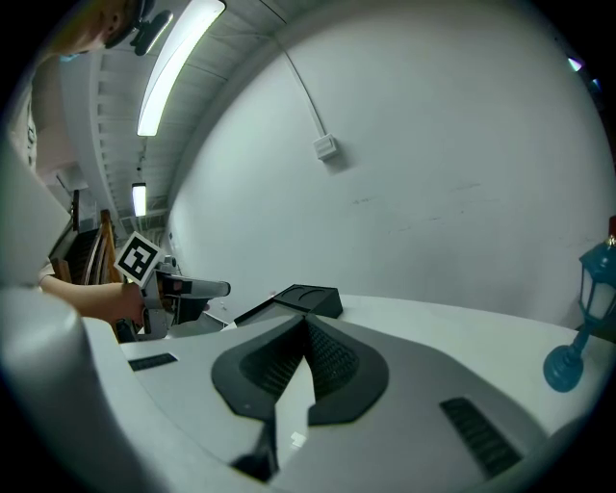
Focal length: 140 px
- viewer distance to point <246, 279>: 1.175 metres
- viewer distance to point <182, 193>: 1.723 metres
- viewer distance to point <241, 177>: 0.923 metres
